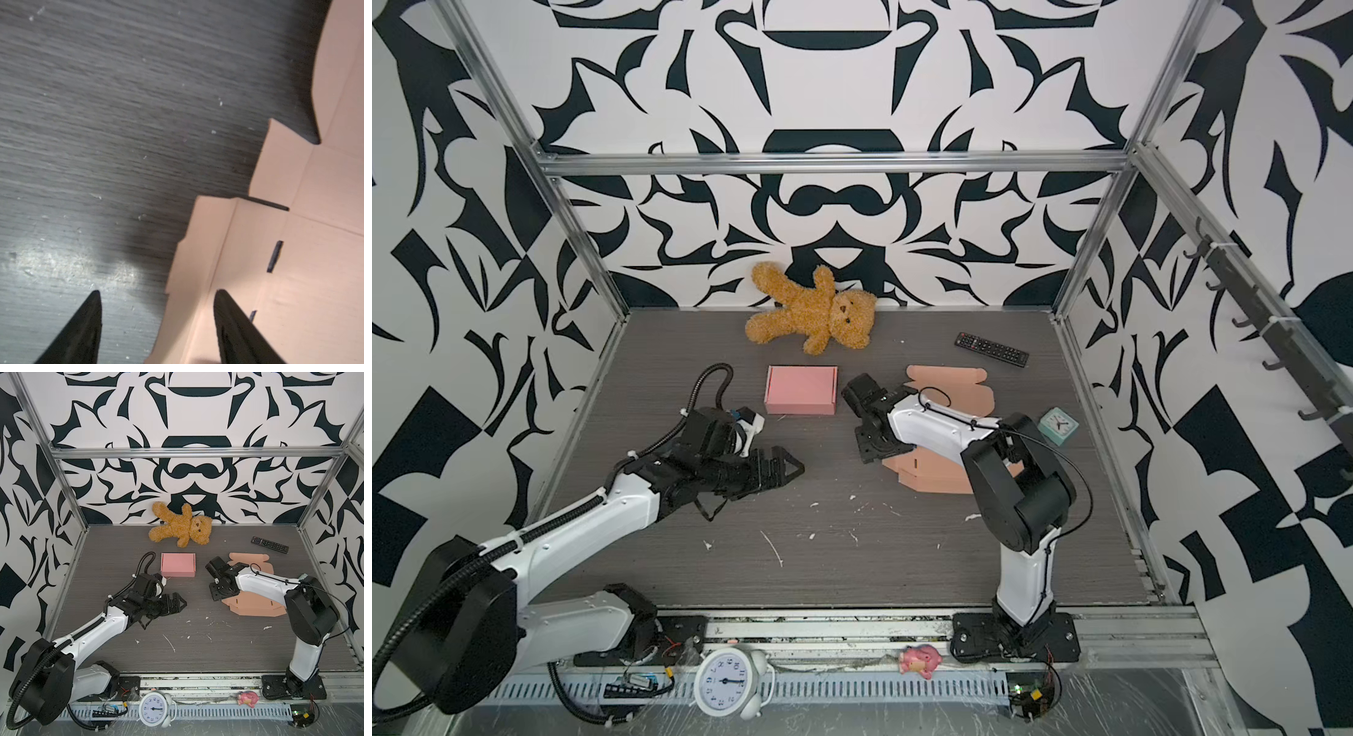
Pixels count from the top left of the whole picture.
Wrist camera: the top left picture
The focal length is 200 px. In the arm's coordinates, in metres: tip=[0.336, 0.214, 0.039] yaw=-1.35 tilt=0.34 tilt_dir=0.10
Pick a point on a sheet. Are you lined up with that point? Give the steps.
Sheet: at (354, 252)
Going straight down, the gripper lands at: (155, 269)
Gap right in the picture: about 0.127 m
Gap up in the picture: about 0.005 m
Picture right, in the arm's axes = (cos(yaw), sin(yaw)) = (cos(-1.35), sin(-1.35)) = (0.219, -0.976)
Picture up, in the arm's axes = (-sin(yaw), cos(yaw)) = (0.976, 0.219)
Move = gap right * picture right + gap up * picture up = 0.127 * (0.219, -0.976) + 0.005 * (0.976, 0.219) = (0.033, -0.123) m
New position = tip + move = (0.336, 0.214) + (0.033, -0.123) = (0.369, 0.091) m
Distance to move = sqrt(0.033^2 + (-0.123)^2) = 0.127 m
Lined up (within 0.02 m)? 0.127 >= 0.02, so no
